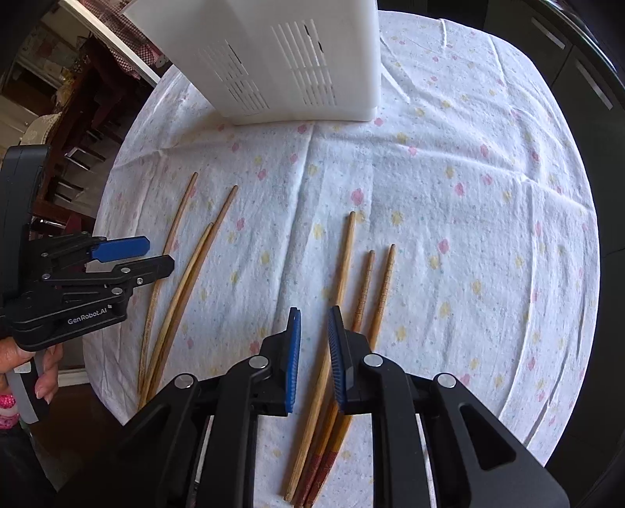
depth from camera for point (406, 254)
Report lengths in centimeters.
14.1 cm
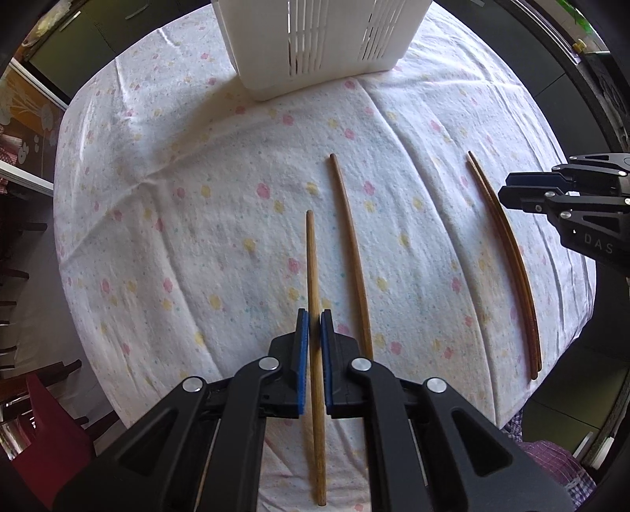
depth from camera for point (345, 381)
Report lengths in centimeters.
7.4 cm
